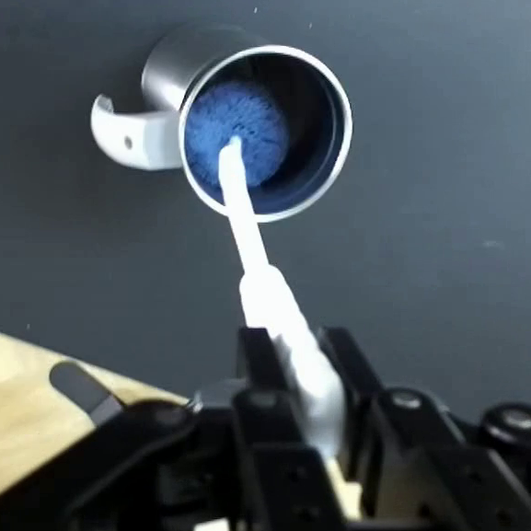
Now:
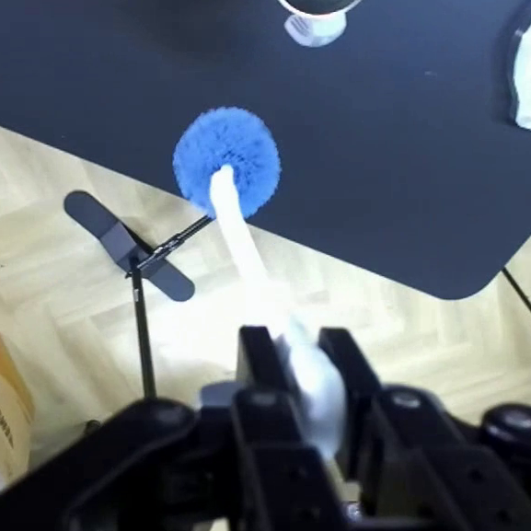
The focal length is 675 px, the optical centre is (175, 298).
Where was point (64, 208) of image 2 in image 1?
[50, 380]
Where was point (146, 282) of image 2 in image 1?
hidden
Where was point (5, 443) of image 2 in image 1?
out of view
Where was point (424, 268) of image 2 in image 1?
hidden
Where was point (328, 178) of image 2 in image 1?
hidden
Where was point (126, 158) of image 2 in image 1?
[109, 353]
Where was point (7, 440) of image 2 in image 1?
out of view
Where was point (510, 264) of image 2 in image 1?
out of view
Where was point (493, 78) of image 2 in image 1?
out of view
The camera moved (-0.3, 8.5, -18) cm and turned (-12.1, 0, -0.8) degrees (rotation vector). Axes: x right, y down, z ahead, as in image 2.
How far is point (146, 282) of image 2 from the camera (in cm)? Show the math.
Match in image 1: hidden, so can't triangulate
Depth by eye ≈ 182.1 cm
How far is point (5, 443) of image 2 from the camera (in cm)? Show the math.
Match in image 1: out of view, so can't triangulate
Depth by eye ≈ 171.2 cm
